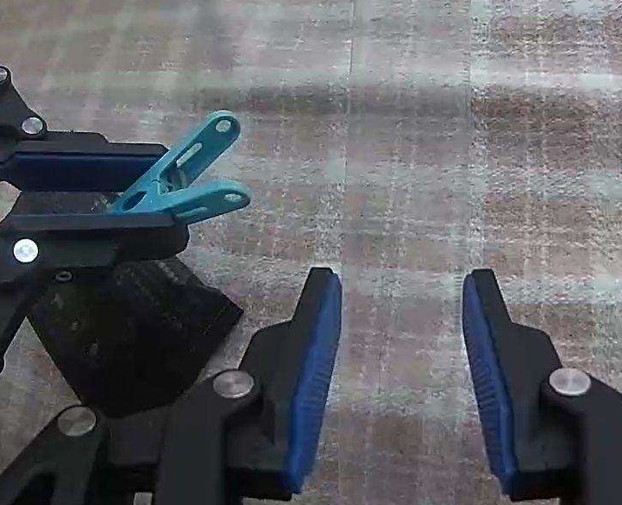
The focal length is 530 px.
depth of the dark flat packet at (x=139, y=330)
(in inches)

7.8

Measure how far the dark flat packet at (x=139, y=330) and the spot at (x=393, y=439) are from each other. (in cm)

10.1

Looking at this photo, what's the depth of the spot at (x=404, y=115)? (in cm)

19.1

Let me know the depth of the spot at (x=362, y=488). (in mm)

166

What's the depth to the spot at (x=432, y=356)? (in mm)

168

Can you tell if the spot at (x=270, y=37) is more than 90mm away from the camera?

Yes.

